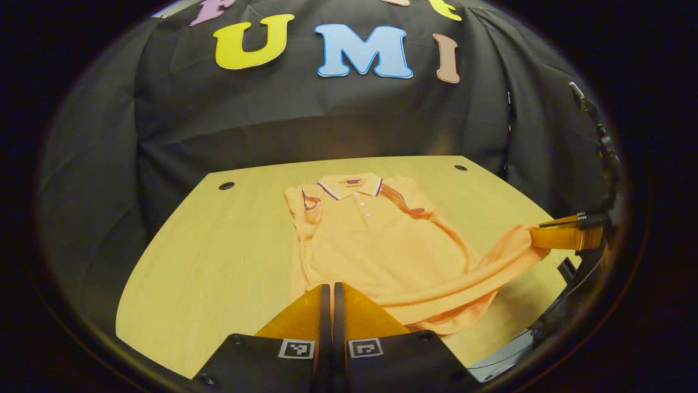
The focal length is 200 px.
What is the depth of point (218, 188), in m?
0.568
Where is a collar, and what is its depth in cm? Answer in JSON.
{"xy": [332, 183], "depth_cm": 53.7}
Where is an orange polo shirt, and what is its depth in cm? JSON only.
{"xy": [378, 242], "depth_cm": 34.2}
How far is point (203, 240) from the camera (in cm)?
34.9
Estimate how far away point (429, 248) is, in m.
0.314
